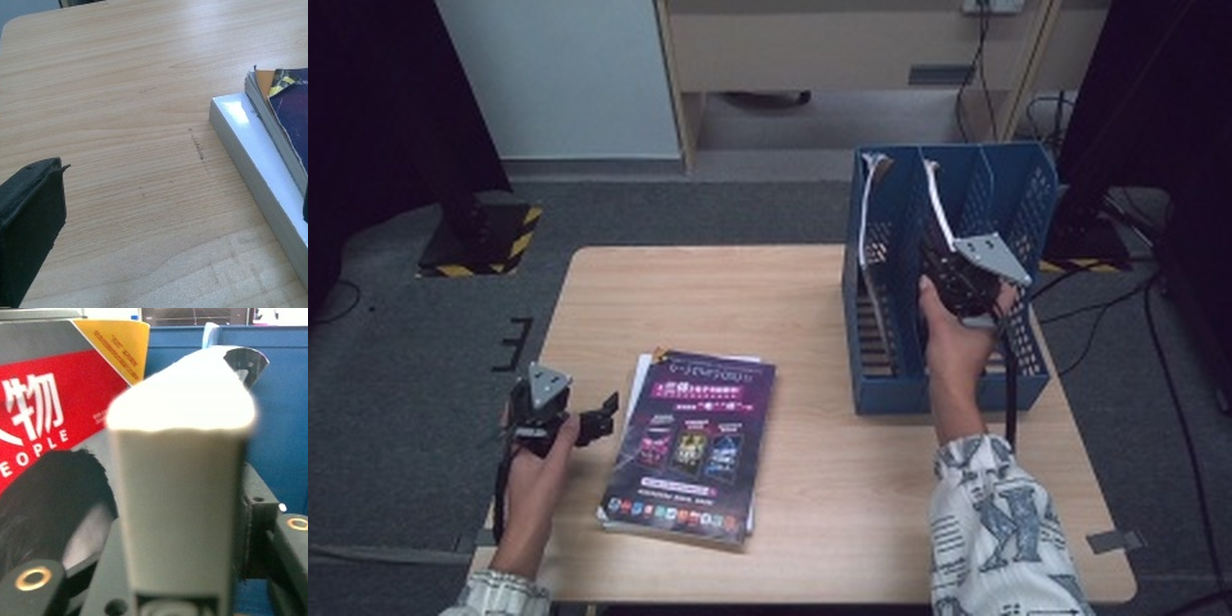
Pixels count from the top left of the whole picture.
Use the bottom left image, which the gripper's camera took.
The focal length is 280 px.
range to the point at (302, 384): 18.6 cm.
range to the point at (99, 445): 18.2 cm.
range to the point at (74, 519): 15.9 cm.
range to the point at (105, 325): 16.1 cm.
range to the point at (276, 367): 18.6 cm.
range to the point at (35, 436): 13.6 cm.
